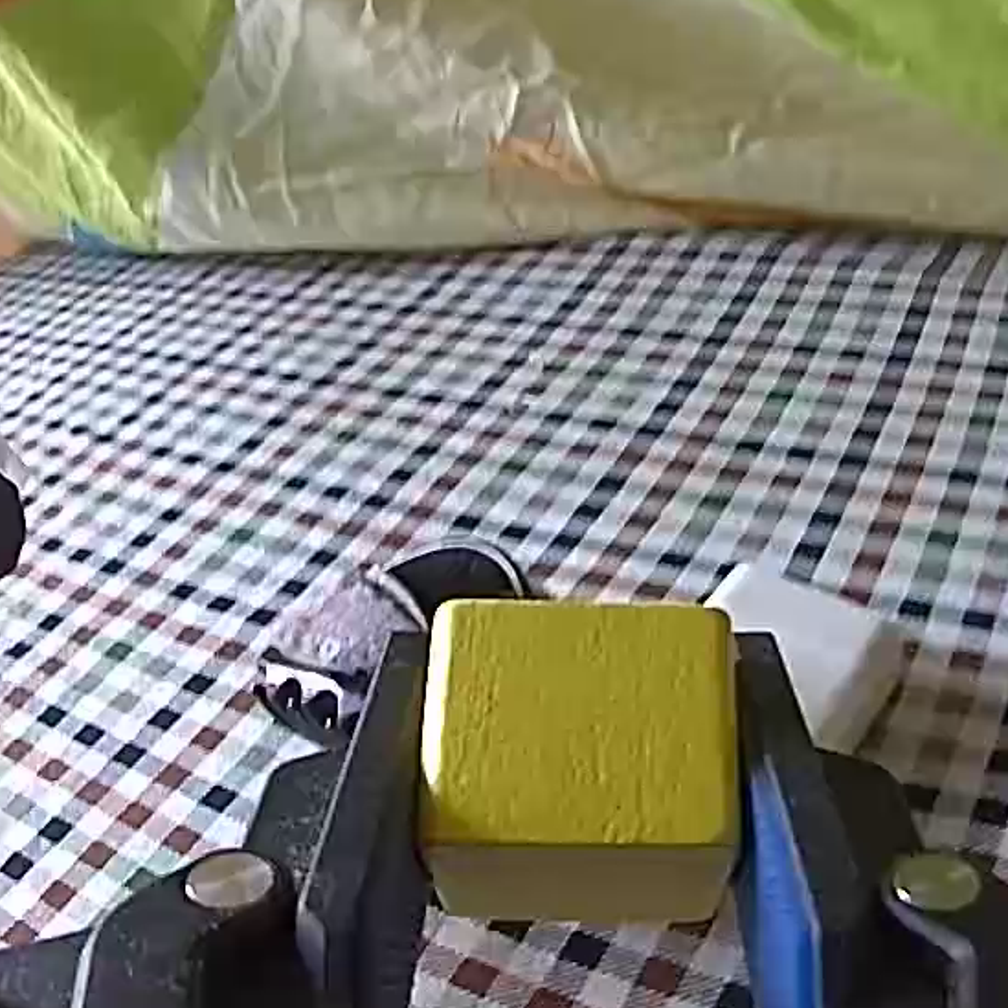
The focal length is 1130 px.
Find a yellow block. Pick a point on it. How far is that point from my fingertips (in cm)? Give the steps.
Where the fingertips would meet: at (580, 685), depth ≈ 12.9 cm
Yellow block: at (582, 755), depth ≈ 9.6 cm
Forward = object depth − fingertip depth = 9.6 − 12.9 = -3.3 cm
Right of the fingertips ≈ 0.0 cm
Down from the fingertips ≈ -0.3 cm
Distance = √(forward² + right² + down²) = √((-3.3)² + 0.0² + (-0.3)²) = 3.3 cm
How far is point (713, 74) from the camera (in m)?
0.355
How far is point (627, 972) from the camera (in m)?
0.167
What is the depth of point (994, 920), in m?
0.070
